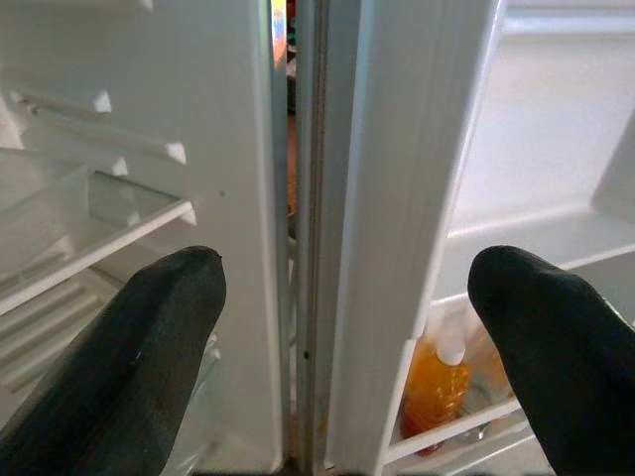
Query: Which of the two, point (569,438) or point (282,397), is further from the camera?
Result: Point (282,397).
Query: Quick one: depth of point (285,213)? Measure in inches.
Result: 12.8in.
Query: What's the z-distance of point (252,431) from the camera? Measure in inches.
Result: 20.4in.
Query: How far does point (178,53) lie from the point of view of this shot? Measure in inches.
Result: 10.8in.
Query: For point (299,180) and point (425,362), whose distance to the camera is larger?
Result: Point (425,362).
